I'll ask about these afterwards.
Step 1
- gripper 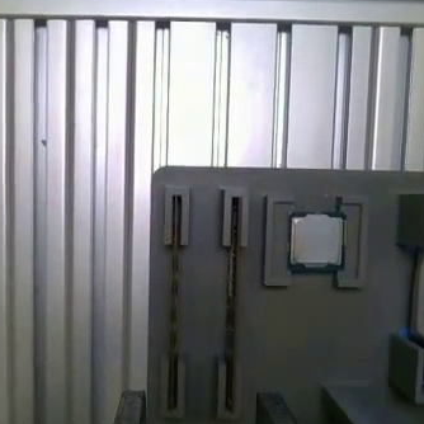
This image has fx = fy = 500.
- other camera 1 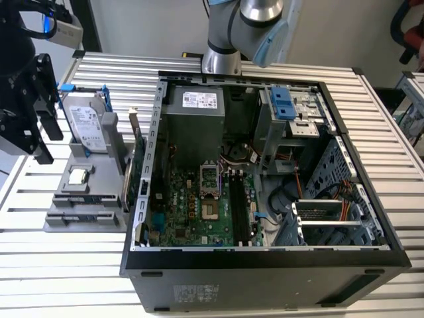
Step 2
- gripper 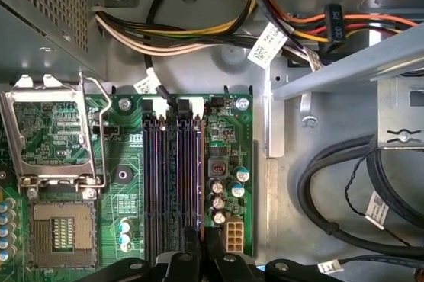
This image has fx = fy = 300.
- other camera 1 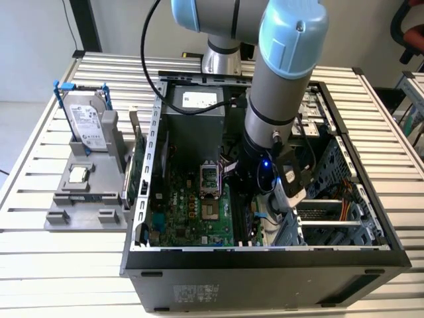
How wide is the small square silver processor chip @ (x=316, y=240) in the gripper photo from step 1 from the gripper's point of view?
3.3 cm.
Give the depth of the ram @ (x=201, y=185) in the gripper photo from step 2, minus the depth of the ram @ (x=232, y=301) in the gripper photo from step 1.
-15.1 cm.
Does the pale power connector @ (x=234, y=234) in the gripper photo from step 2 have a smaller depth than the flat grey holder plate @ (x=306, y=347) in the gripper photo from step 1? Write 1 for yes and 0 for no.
1
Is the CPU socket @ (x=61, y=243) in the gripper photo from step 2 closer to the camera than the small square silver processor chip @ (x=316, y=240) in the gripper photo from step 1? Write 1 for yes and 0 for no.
1
